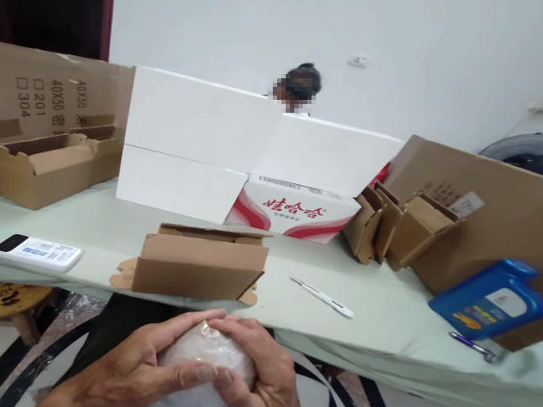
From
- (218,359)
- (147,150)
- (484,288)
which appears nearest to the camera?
(218,359)

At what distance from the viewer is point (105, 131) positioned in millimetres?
795

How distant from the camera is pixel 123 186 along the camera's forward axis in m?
0.71

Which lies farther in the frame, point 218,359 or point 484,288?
point 484,288

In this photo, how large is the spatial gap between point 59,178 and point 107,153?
0.20 meters

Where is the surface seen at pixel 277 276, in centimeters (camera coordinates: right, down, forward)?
(1.0, 23.6, 67.1)

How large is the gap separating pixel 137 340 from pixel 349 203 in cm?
74.5

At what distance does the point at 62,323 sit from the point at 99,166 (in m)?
0.70

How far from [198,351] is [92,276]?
0.52 m

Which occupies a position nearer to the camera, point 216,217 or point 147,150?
point 147,150

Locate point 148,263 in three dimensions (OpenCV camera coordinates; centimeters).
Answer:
(-19.2, 12.6, 38.7)

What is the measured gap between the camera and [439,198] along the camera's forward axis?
1005mm

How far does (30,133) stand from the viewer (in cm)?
56.2

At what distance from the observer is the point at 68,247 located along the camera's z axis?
461 millimetres

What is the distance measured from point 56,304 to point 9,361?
231mm

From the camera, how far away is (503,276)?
28.23 inches

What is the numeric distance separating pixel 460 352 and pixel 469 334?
0.09m

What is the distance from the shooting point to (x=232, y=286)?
481mm

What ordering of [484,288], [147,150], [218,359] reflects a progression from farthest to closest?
[484,288], [147,150], [218,359]

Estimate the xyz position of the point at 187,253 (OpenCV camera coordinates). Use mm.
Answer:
(-131, 103, 400)

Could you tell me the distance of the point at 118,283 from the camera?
0.46 m

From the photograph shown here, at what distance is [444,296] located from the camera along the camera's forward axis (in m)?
0.81
